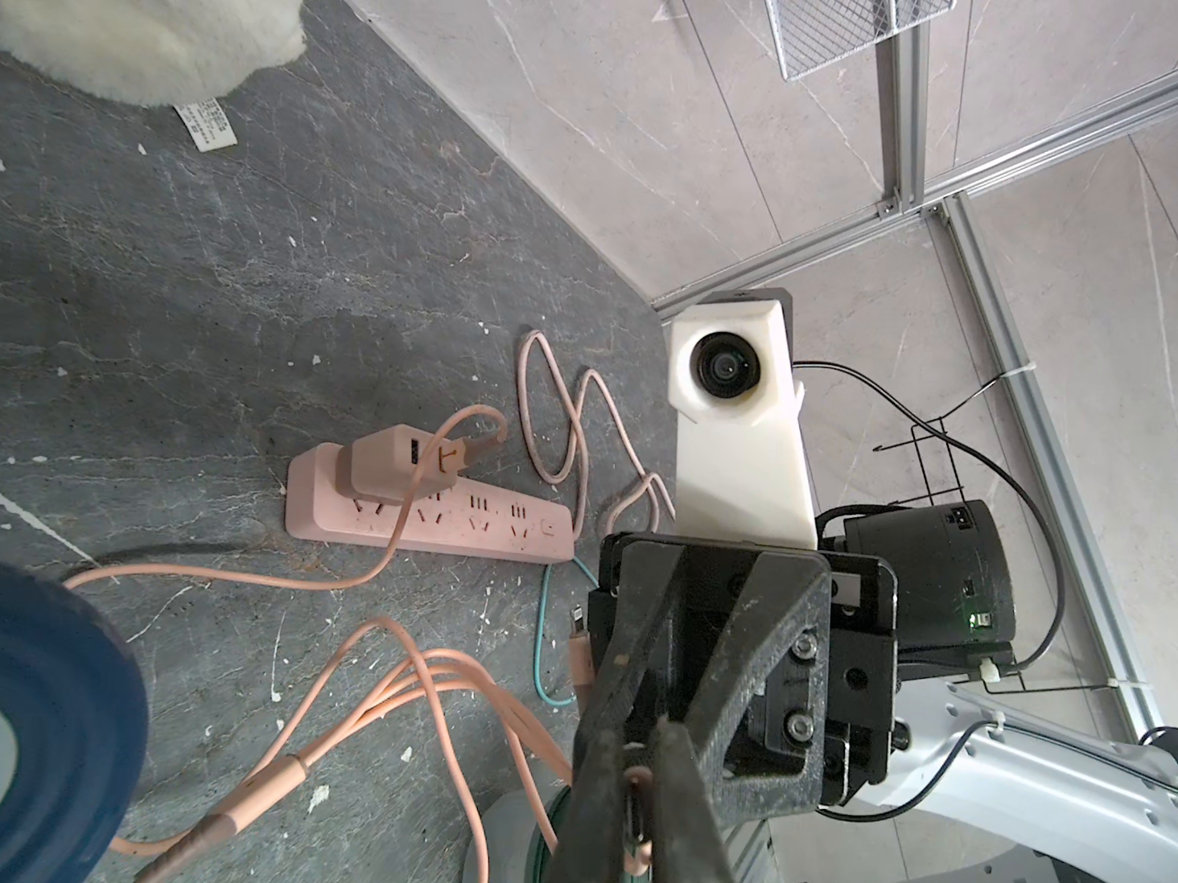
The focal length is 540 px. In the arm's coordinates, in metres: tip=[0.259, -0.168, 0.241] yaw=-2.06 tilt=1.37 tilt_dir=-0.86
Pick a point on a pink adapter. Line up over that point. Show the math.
Pink adapter: at (394, 470)
Spot straight below the gripper: (52, 840)
Offset right in the picture ≈ 0.030 m
Offset up in the picture ≈ 0.138 m
Picture right, in the arm's axes = (cos(yaw), sin(yaw)) = (cos(-2.06), sin(-2.06)) = (-0.470, -0.883)
Picture up, in the arm's axes = (-sin(yaw), cos(yaw)) = (0.883, -0.470)
Move = offset right × picture right + offset up × picture up = 0.030 × (-0.470, -0.883) + 0.138 × (0.883, -0.470) = (0.108, -0.091) m
Goal = tip + move = (0.259, -0.168) + (0.108, -0.091) = (0.367, -0.259) m
Distance to move = √(0.108² + (-0.091)²) = 0.141 m
Lined up already (within 0.02 m)? 0.141 ≥ 0.02, so no
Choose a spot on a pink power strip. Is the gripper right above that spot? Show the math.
Pink power strip: at (438, 515)
Spot straight below the gripper: (52, 840)
Offset right in the picture ≈ 0.090 m
Offset up in the picture ≈ 0.162 m
Picture right, in the arm's axes = (cos(yaw), sin(yaw)) = (cos(-2.06), sin(-2.06)) = (-0.470, -0.883)
Picture up, in the arm's axes = (-sin(yaw), cos(yaw)) = (0.883, -0.470)
Move = offset right × picture right + offset up × picture up = 0.090 × (-0.470, -0.883) + 0.162 × (0.883, -0.470) = (0.101, -0.156) m
Goal = tip + move = (0.259, -0.168) + (0.101, -0.156) = (0.360, -0.324) m
Distance to move = √(0.101² + (-0.156)²) = 0.186 m
Lined up (within 0.02 m)? 0.186 ≥ 0.02, so no
